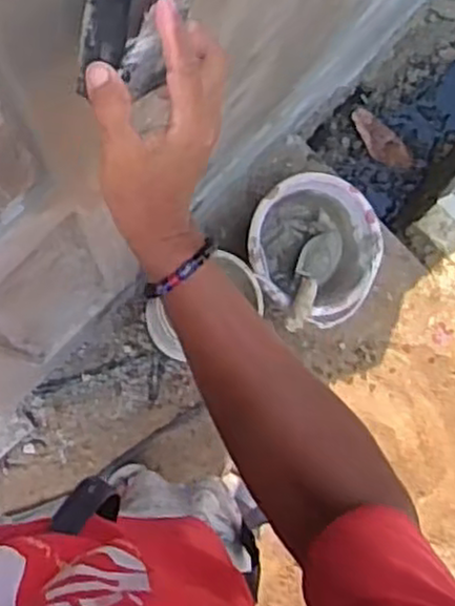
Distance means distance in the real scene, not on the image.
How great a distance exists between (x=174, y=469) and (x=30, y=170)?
2.699 ft

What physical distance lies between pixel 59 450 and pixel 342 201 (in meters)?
0.653

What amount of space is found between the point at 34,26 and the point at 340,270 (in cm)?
103.1

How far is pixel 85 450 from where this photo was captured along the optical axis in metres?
1.360

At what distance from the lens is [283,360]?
0.479m

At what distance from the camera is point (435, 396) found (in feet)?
4.888

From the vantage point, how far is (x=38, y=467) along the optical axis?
1.342 meters

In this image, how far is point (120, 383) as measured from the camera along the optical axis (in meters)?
1.384

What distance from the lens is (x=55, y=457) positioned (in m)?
1.350

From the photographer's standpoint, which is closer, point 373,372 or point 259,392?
point 259,392

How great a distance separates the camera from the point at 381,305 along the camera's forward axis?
4.868 ft

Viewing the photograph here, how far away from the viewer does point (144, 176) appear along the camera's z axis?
0.450 meters

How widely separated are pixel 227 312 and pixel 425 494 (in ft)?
3.486

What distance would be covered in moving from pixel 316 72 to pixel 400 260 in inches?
15.77

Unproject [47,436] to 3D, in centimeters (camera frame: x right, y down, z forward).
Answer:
(-31.3, 22.5, 135.2)

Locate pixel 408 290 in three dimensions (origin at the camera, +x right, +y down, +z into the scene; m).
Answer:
(0.346, -0.032, 1.515)

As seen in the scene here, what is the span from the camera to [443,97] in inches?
76.10

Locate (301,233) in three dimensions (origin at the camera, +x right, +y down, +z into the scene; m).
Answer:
(0.136, -0.134, 1.436)

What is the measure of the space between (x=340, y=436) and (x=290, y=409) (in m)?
0.035
